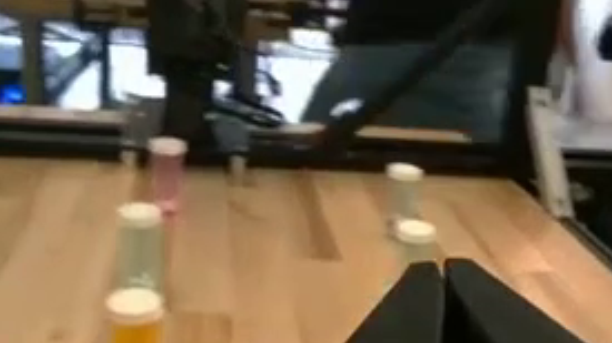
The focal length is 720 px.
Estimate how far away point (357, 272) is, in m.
0.556
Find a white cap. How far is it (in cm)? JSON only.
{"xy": [134, 304], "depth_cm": 35.6}
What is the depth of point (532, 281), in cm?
57.6
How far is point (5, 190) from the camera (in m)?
0.631
